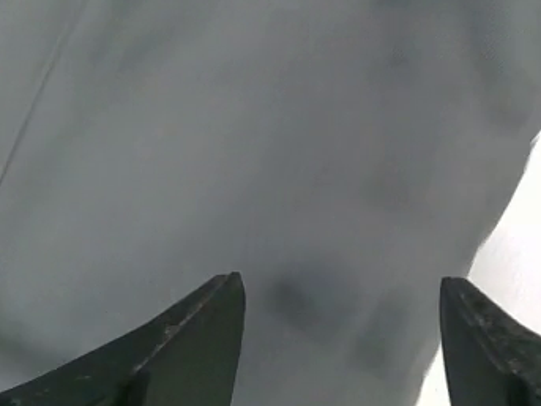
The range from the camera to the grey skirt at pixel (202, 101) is 228 mm.
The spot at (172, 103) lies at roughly 229 mm from the camera.
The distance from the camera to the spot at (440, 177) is 227 mm.
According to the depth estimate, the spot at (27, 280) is 225 mm from the camera.
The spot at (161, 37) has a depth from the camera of 229 mm.
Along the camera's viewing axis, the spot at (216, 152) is 227 mm out.
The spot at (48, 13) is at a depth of 230 mm.
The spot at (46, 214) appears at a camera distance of 227 mm.
